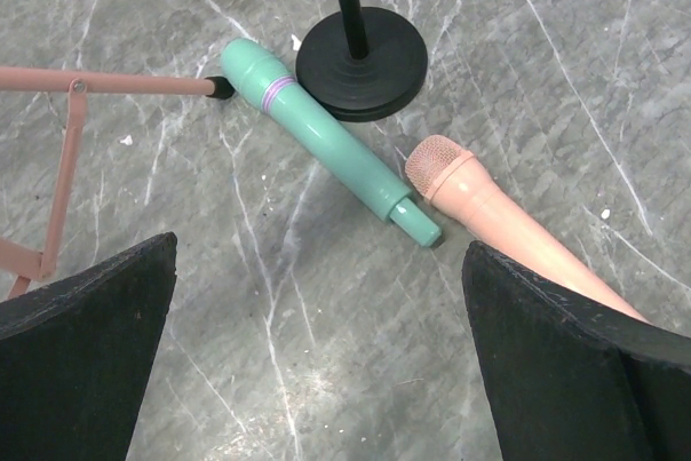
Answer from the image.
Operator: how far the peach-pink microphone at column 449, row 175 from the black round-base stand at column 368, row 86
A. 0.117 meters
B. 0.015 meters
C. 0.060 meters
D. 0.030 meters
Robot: A
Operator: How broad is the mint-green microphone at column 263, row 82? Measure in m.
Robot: 0.031 meters
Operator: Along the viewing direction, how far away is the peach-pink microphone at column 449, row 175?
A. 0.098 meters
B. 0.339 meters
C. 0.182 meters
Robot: B
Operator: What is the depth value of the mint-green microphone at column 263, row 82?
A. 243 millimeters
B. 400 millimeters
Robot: B
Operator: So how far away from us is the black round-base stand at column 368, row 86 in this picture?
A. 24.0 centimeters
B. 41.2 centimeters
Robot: B
